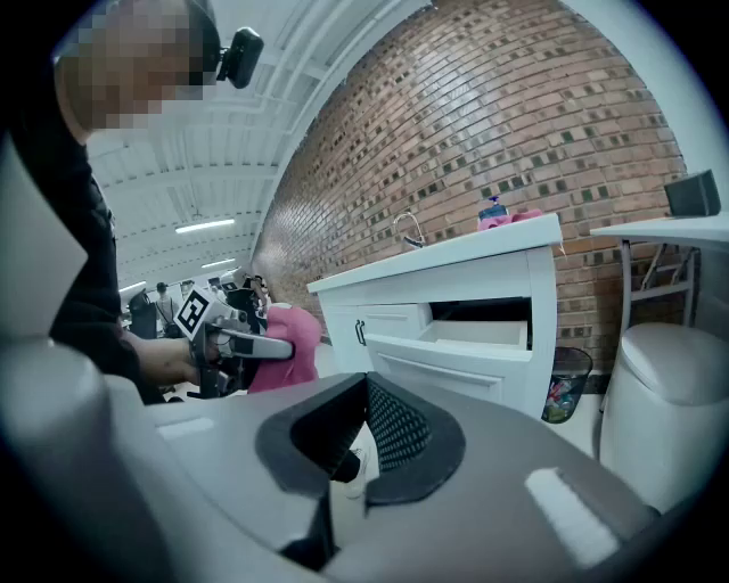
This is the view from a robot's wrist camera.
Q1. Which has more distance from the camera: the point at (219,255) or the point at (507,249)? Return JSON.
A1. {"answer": "point at (219,255)"}

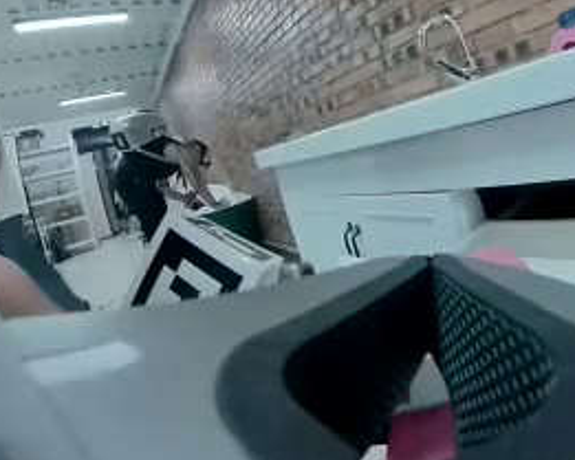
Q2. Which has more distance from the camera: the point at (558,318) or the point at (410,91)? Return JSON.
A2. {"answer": "point at (410,91)"}

